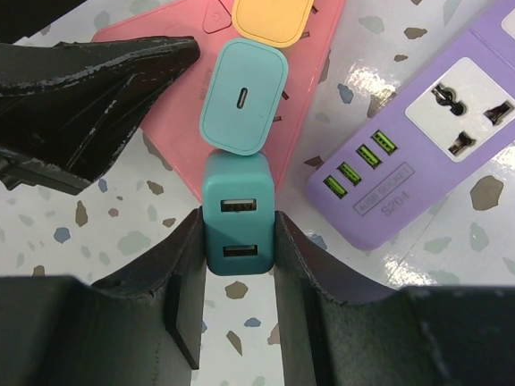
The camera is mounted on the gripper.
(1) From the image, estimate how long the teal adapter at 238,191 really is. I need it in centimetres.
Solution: 4.4 centimeters
